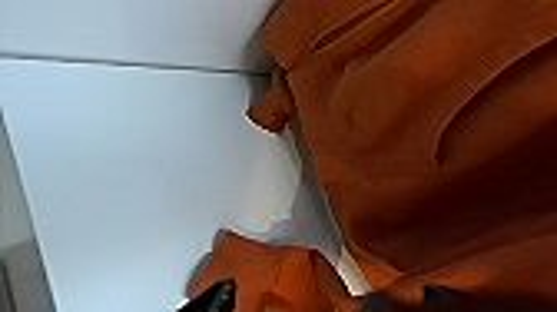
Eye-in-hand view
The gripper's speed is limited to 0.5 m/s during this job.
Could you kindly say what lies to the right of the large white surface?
Rumpled orange fabric lies to the right of the white surface.
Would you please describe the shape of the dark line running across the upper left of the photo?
It is a thin, nearly straight line.
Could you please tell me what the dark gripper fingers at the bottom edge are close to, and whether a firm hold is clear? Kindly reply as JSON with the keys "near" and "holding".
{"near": "orange fabric", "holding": "unclear"}
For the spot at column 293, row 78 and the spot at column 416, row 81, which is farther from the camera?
It's the spot at column 293, row 78.
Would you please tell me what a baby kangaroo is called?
A baby kangaroo is called a joey.
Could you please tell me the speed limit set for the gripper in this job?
The gripper's speed limit is 0.5 m/s.
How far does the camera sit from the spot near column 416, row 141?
The spot near column 416, row 141 sits about 0.313 meters away.
